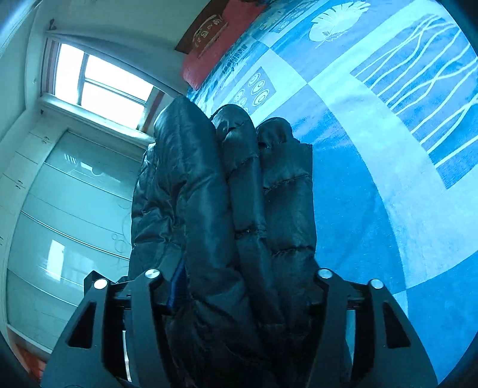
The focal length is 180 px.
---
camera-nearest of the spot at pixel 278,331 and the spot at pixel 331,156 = The spot at pixel 278,331.
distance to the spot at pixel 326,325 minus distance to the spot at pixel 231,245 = -48mm.
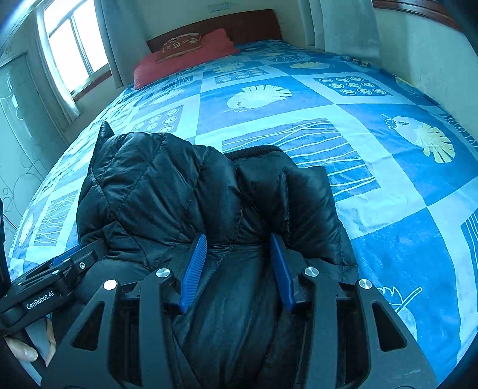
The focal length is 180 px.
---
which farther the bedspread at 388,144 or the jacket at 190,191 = The bedspread.
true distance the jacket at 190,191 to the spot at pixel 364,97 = 364mm.
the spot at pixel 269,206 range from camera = 125mm.
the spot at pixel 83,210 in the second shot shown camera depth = 122mm.
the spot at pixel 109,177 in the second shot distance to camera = 125mm.
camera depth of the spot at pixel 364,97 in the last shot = 265mm.
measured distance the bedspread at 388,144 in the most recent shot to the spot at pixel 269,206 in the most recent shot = 193mm.
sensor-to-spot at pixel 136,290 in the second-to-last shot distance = 61mm.
